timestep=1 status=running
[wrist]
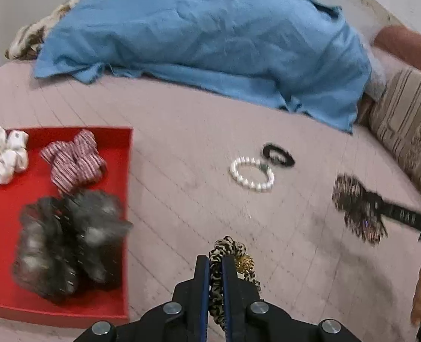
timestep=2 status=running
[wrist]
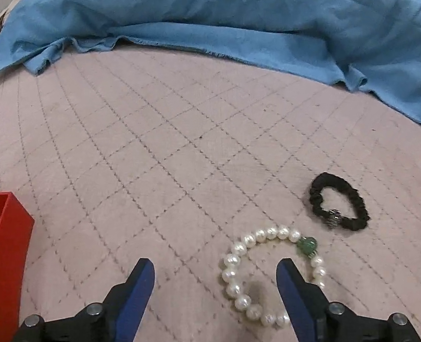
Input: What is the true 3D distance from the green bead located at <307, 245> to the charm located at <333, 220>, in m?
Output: 0.032 meters
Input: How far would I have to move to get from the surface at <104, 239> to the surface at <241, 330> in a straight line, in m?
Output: 0.101 meters
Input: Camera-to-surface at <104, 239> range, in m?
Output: 0.132 meters
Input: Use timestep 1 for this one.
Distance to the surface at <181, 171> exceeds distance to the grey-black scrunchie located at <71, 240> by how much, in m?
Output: 0.162 meters
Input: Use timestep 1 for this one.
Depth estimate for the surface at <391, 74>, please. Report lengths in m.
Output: 0.614 meters
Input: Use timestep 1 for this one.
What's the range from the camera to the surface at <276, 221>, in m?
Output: 0.272 meters
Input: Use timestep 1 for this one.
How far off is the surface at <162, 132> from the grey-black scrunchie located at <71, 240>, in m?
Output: 0.249 meters
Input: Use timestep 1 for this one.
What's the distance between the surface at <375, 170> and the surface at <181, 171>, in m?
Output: 0.490 meters
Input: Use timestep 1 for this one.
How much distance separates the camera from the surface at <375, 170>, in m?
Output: 0.480 meters
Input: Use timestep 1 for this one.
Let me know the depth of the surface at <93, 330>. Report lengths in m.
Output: 0.058 meters
